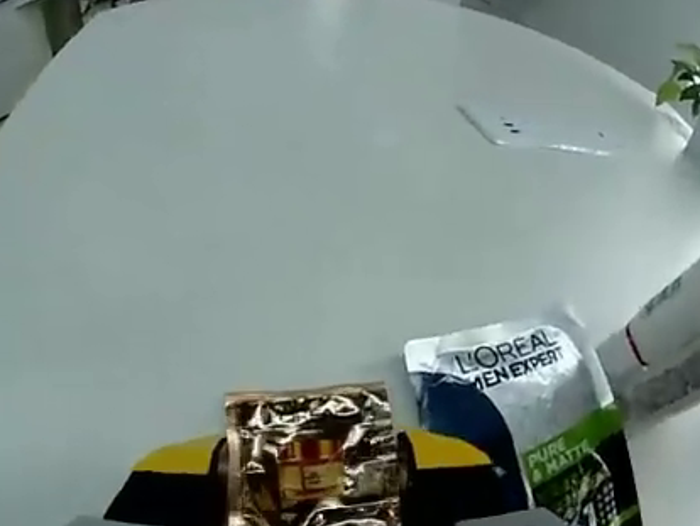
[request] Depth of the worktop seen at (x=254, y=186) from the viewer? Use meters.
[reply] Close to 0.198 m.
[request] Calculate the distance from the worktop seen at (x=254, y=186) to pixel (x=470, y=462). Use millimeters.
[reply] It comes to 175 mm.
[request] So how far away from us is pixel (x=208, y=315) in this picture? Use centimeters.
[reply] Looks like 14.7 cm.
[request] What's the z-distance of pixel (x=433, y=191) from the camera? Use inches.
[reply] Roughly 8.7 in from the viewpoint.
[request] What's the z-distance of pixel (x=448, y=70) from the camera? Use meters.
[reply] Roughly 0.365 m.
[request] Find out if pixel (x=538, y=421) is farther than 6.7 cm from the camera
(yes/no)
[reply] Yes.
